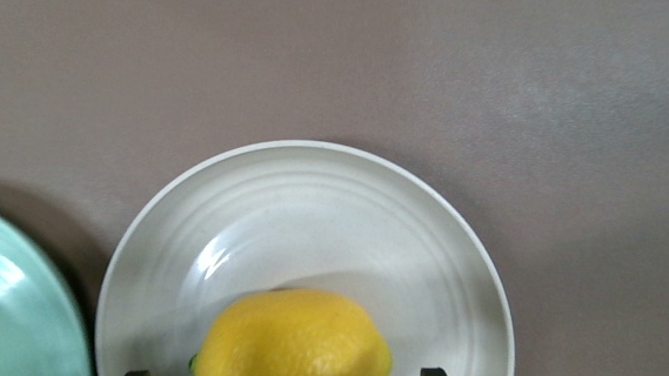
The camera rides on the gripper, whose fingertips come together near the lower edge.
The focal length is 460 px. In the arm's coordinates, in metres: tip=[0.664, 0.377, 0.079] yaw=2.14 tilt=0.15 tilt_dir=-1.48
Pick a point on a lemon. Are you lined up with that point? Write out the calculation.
Lemon: at (292, 363)
Going straight down, the gripper lands at: (292, 367)
Offset right in the picture: about -0.001 m
Offset up in the picture: about 0.001 m
Picture right, in the arm's axes = (cos(yaw), sin(yaw)) = (cos(2.14), sin(2.14)) = (-0.539, 0.842)
Picture up, in the arm's axes = (-sin(yaw), cos(yaw)) = (-0.842, -0.539)
Move = offset right * picture right + offset up * picture up = -0.001 * (-0.539, 0.842) + 0.001 * (-0.842, -0.539) = (0.000, -0.001) m
New position = tip + move = (0.664, 0.377) + (0.000, -0.001) = (0.664, 0.376) m
Length of the move = sqrt(0.000^2 + (-0.001)^2) = 0.001 m
Lined up (within 0.02 m)? 0.001 < 0.02, so yes
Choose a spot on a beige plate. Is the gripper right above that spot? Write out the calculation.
Beige plate: at (409, 221)
Going straight down, the gripper lands at: (292, 367)
Offset right in the picture: about 0.047 m
Offset up in the picture: about 0.051 m
Picture right, in the arm's axes = (cos(yaw), sin(yaw)) = (cos(2.14), sin(2.14)) = (-0.539, 0.842)
Picture up, in the arm's axes = (-sin(yaw), cos(yaw)) = (-0.842, -0.539)
Move = offset right * picture right + offset up * picture up = 0.047 * (-0.539, 0.842) + 0.051 * (-0.842, -0.539) = (-0.068, 0.012) m
New position = tip + move = (0.664, 0.377) + (-0.068, 0.012) = (0.596, 0.389) m
Length of the move = sqrt((-0.068)^2 + 0.012^2) = 0.069 m
Lined up (within 0.02 m)? 0.069 >= 0.02, so no
